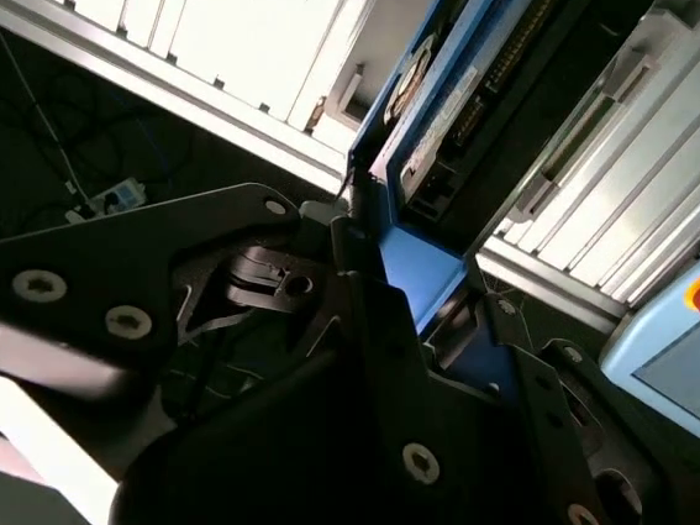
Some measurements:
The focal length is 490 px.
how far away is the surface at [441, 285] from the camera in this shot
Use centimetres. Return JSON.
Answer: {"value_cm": 12.8}
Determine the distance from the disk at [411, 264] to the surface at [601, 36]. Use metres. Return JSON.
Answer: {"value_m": 0.067}
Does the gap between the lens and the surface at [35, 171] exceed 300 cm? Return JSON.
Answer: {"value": false}
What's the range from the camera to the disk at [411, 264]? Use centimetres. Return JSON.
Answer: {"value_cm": 12.6}
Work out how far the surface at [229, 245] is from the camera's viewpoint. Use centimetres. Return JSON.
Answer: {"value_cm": 9.5}
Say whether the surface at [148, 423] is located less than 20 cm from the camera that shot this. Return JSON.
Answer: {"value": true}
